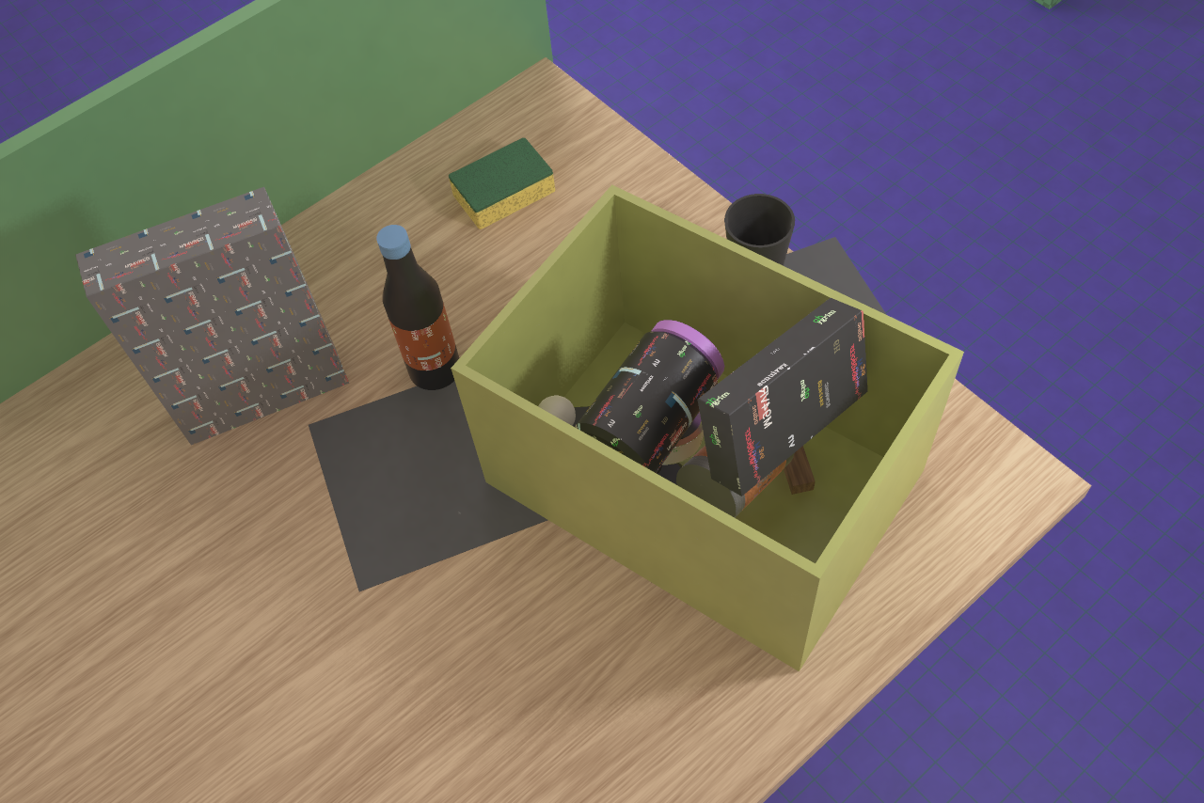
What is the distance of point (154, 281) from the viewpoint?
1.117 metres

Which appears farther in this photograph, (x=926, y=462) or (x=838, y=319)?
(x=926, y=462)

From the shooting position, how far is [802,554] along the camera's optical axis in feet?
3.968

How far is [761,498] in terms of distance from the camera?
4.086 feet

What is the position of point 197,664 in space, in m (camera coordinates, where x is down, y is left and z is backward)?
(0.261, 0.402, -1.191)

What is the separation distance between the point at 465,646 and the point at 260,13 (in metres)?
0.697

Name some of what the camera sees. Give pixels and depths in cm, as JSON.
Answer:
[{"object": "box", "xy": [784, 395], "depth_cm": 105.1}]

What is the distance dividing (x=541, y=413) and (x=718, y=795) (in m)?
0.384

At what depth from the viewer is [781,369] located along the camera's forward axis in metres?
1.041

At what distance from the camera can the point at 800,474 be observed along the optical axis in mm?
1237

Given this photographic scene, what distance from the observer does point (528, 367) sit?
1.211 m

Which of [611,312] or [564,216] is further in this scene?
[564,216]

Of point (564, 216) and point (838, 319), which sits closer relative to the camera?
point (838, 319)

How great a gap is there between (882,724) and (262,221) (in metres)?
1.137

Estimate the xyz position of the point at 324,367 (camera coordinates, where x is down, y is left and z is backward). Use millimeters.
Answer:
(-38, 304, -1318)

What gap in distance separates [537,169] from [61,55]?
1.659m

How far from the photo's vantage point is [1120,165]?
2261 mm

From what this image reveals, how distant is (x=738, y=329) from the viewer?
1.243 metres
